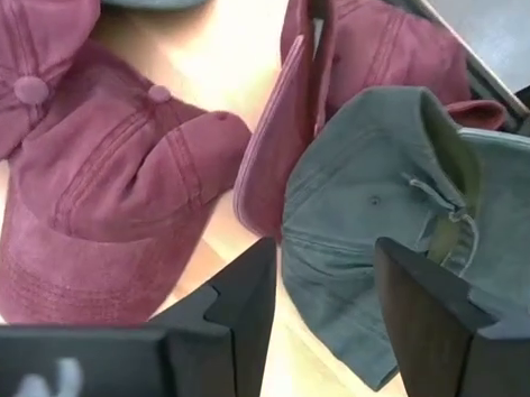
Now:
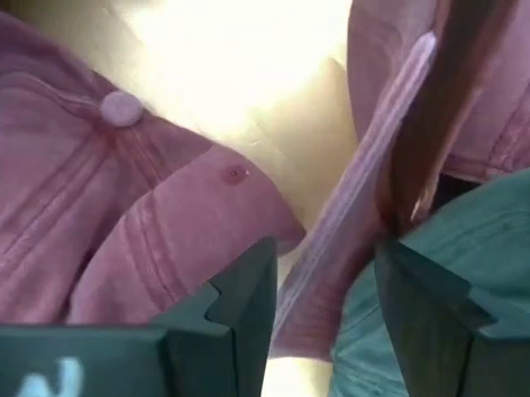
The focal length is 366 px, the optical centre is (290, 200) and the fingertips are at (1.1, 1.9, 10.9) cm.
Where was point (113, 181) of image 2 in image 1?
[155, 128]
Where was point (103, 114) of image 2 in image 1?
[149, 96]
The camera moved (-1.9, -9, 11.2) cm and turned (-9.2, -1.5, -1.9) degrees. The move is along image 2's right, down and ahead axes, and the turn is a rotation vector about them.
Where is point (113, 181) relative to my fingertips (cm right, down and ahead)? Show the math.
Same point in image 1: (155, 128)
Lens distortion: small
With the camera's turn undone = (155, 128) rotated by (9.2, 1.5, 1.9) degrees = (163, 61)
Disparity in y = 61 − 181 = -120 px
Pixels from centre = 61 − 200 = -139 px
Depth = (focal length × move down − pixels from centre × move ahead) ÷ disparity = (366 × (-9) − (-139) × 11.2) ÷ (-120) = (-3294 − (-1556.8)) ÷ (-120) = -1737.2 ÷ (-120) = 14.5 cm
Right of the camera = (x − centre x) × depth ÷ focal length = (113 − 290) × 14.5 ÷ 366 = -7.0 cm
Down from the camera = (y − centre y) × depth ÷ focal length = (181 − 200) × 14.5 ÷ 366 = -0.8 cm
From the fingertips = (right, down, depth) − fingertips = (-7.0, -0.8, 14.5) − (1.1, 1.9, 10.9) = (-8.1, -2.7, 3.6) cm
Would the fingertips close on that exact spot? no
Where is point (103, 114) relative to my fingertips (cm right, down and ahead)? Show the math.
Same point in image 1: (149, 96)
Lens distortion: small
With the camera's turn undone = (149, 96) rotated by (9.2, 1.5, 1.9) degrees = (156, 25)
Disparity in y = 25 − 114 = -89 px
Pixels from centre = 25 − 200 = -175 px
Depth = (focal length × move down − pixels from centre × move ahead) ÷ disparity = (366 × (-9) − (-175) × 11.2) ÷ (-89) = (-3294 − (-1960)) ÷ (-89) = -1334 ÷ (-89) = 15.0 cm
Right of the camera = (x − centre x) × depth ÷ focal length = (103 − 290) × 15.0 ÷ 366 = -7.7 cm
Down from the camera = (y − centre y) × depth ÷ focal length = (114 − 200) × 15.0 ÷ 366 = -3.5 cm
From the fingertips = (right, down, depth) − fingertips = (-7.7, -3.5, 15.0) − (1.1, 1.9, 10.9) = (-8.8, -5.4, 4.1) cm
Would the fingertips close on that exact spot? no
